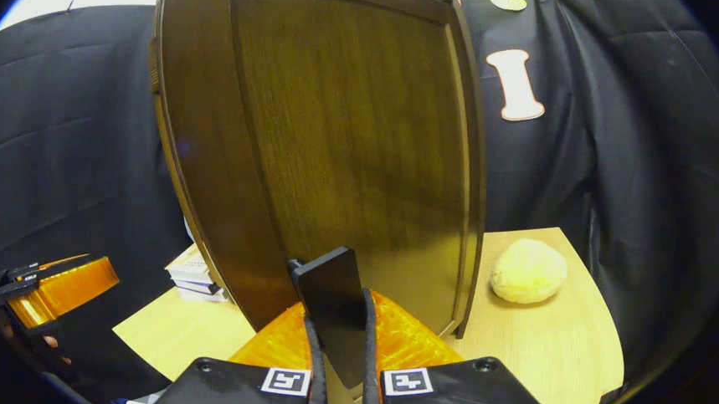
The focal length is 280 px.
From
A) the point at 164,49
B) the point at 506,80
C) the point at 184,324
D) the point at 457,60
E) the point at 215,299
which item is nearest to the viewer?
the point at 164,49

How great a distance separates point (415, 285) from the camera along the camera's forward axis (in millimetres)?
276

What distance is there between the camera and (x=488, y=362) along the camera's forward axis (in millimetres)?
69

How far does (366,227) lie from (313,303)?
9.5 centimetres

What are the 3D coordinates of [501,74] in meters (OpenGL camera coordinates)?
(0.542, 0.525, -0.796)

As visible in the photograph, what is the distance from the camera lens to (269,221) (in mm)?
144

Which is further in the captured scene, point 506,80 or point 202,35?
point 506,80

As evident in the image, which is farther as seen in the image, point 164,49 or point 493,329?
point 493,329

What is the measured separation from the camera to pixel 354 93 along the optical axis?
16.9 cm

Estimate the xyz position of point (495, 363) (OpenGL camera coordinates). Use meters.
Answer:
(0.047, -0.063, -0.067)

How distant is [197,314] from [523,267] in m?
0.802

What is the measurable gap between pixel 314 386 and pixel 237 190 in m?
0.109

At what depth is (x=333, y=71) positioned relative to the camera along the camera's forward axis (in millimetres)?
153

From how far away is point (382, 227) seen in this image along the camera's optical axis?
216 mm

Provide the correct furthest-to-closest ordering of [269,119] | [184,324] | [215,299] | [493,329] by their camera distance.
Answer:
1. [215,299]
2. [184,324]
3. [493,329]
4. [269,119]

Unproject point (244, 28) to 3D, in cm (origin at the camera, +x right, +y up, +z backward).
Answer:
(-6.1, 10.5, -10.5)

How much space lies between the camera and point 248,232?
137mm

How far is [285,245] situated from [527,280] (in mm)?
503

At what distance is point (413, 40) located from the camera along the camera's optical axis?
197mm

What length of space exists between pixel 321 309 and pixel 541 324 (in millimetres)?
531

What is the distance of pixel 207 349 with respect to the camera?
1.466 feet

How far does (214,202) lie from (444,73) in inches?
9.74
